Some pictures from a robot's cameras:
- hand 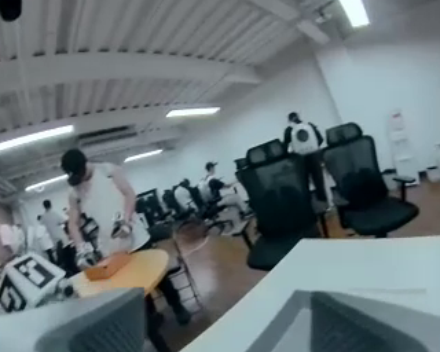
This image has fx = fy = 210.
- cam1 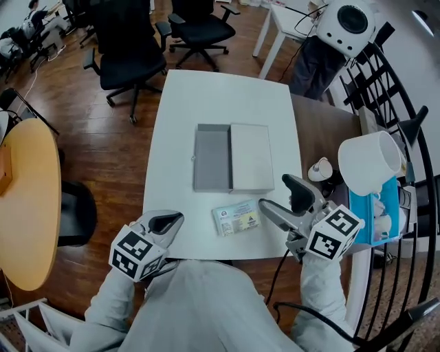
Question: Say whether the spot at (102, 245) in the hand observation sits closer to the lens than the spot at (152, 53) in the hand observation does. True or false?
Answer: True

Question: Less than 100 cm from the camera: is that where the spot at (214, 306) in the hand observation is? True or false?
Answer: False

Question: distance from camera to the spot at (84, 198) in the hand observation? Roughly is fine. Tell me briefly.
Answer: Roughly 133 cm.

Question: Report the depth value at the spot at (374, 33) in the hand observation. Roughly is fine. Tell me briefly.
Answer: Looks like 238 cm.

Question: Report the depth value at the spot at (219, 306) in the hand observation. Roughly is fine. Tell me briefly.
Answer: That's 167 cm.

